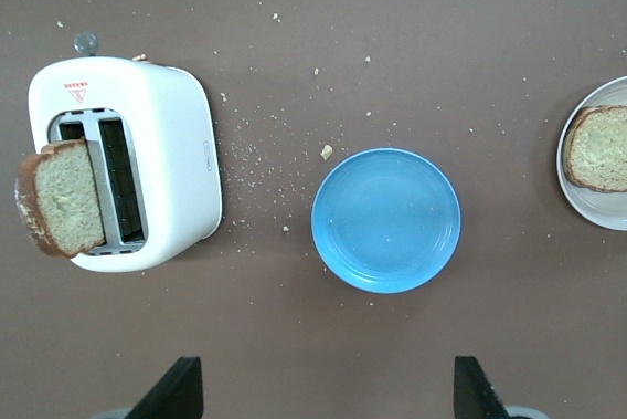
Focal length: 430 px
Prompt: Rotating the image by a half turn, which half holds the toaster, left or right?
(a) right (b) left
Response: a

Prompt: With col = 1 - int(2 * x / width), which index would the toaster get, column 0 or column 1?
(a) column 0 (b) column 1
Response: b

